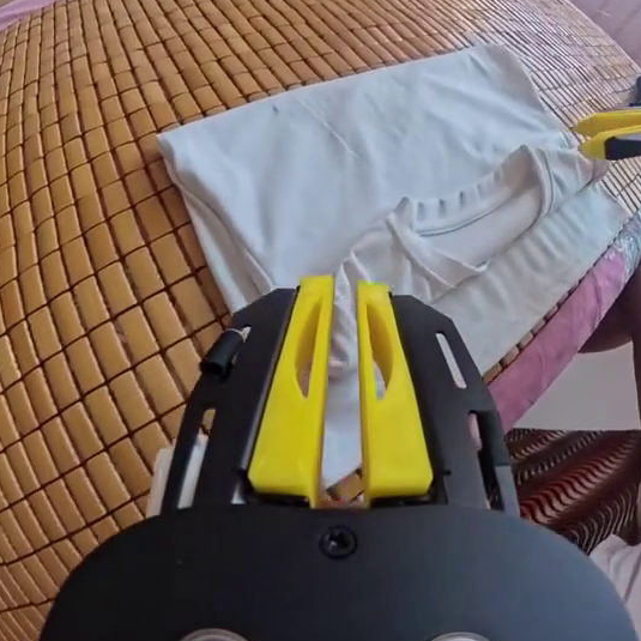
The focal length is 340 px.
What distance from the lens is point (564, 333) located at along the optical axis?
0.306 metres

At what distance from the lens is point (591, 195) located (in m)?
0.348

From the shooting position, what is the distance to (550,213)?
330 millimetres

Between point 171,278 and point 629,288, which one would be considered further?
point 629,288

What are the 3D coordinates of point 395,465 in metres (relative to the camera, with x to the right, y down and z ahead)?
(0.015, 0.031, 0.067)

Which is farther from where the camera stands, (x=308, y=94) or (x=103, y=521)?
(x=308, y=94)

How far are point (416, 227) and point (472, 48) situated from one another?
0.370m

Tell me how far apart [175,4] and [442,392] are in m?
0.623

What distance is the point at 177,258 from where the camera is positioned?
26.6cm

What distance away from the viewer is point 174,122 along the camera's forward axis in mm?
298

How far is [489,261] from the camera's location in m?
0.302

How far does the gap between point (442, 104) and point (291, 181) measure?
9.20 inches

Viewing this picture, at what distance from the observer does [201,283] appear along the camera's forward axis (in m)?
0.266

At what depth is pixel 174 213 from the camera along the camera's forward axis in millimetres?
273

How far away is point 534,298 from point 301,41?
0.436m

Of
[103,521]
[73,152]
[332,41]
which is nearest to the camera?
[103,521]

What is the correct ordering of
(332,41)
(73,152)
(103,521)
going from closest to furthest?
(103,521) → (73,152) → (332,41)

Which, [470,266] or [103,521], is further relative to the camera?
[470,266]

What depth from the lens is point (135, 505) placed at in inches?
8.60

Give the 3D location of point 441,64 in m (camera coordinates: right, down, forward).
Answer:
(0.168, -0.362, 0.369)

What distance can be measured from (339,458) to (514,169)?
37.1 centimetres

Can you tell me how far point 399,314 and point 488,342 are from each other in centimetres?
22.2

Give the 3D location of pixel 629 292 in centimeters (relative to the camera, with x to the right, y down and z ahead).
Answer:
(50.4, -2.9, 40.6)
